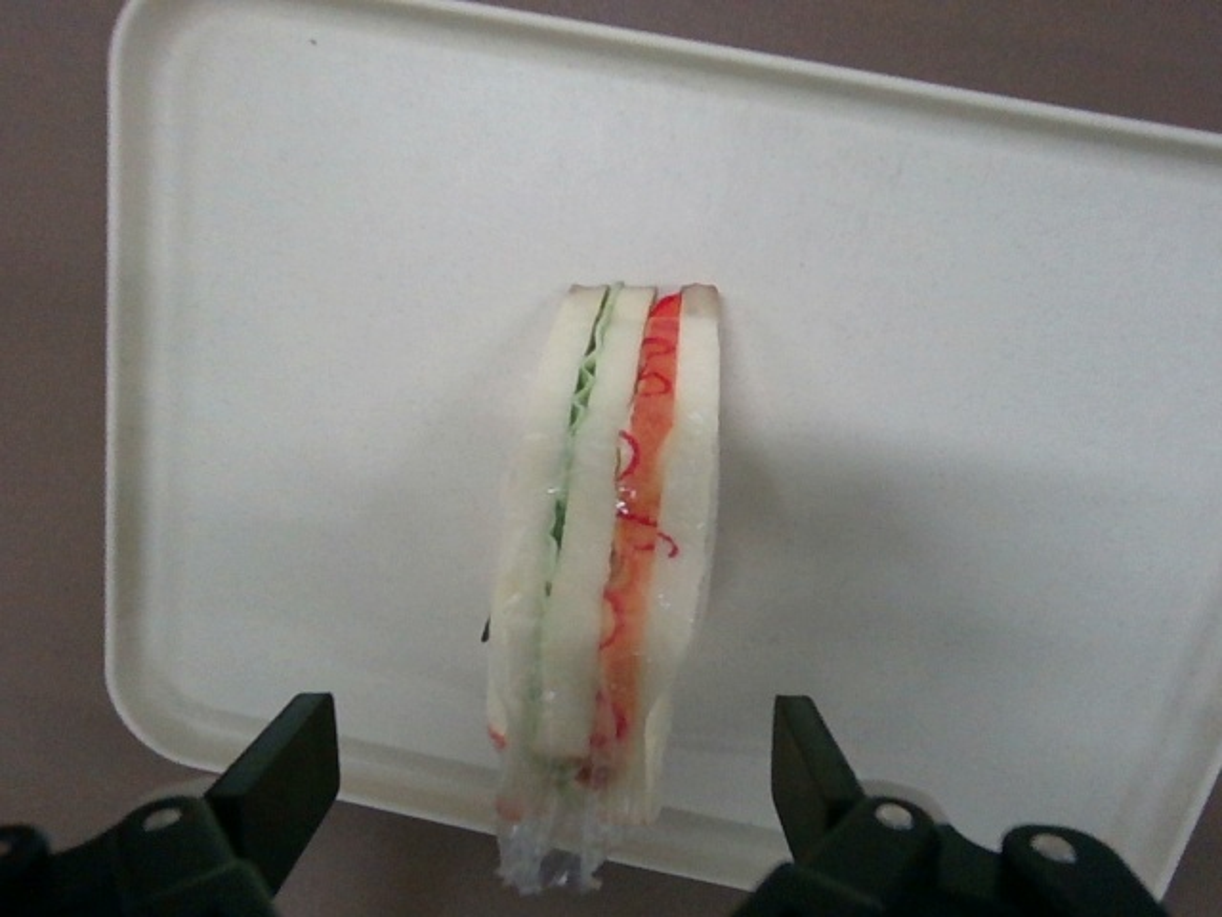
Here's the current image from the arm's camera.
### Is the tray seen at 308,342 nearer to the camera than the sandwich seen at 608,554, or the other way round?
Should be the sandwich.

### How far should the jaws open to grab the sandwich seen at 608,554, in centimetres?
Probably around 4.8 centimetres.

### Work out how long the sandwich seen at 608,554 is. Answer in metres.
Around 0.164 metres long.

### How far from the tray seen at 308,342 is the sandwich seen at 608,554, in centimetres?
It comes to 13.8 centimetres.

